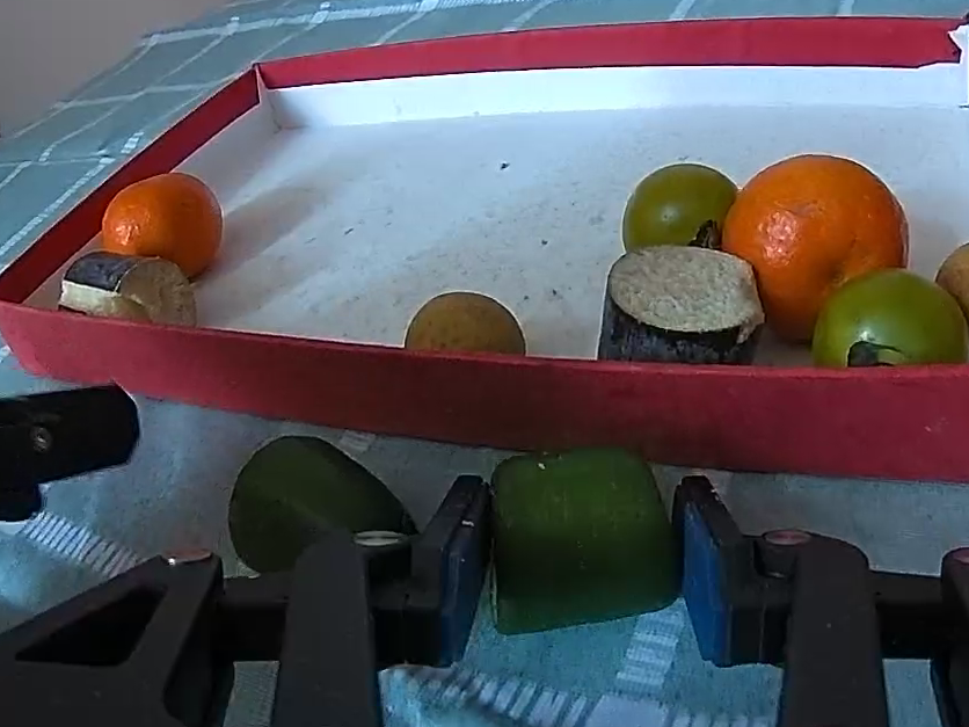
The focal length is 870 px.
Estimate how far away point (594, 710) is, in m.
0.140
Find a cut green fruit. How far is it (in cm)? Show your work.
Position in the image: (587, 546)
Edge pixels: (572, 451), (592, 622)
Apparent span = sqrt((592 - 572)**2 + (622 - 451)**2) = 172 px
Real span ~ 2.7 cm
Depth = focal length * real span / apparent span = 870 * 2.7 / 172 = 13.7 cm
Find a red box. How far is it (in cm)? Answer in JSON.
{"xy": [380, 138], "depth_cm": 35.4}
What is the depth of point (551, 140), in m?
0.321
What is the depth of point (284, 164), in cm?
35.2
